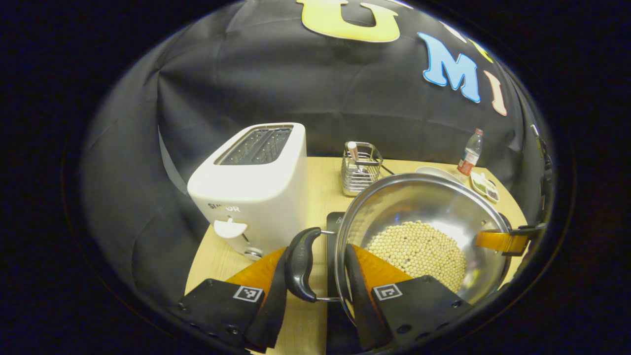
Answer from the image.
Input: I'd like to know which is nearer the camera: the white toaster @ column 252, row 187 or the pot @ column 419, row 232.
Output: That would be the white toaster.
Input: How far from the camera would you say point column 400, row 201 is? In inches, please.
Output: That's 8.6 in.
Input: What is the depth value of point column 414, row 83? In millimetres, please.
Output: The camera is 318 mm from point column 414, row 83.
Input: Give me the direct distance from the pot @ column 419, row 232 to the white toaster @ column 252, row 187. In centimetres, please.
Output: About 25.2 cm apart.
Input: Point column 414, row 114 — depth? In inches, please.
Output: Point column 414, row 114 sits about 15.2 in away.
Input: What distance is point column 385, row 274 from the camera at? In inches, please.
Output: Its depth is about 3.2 in.
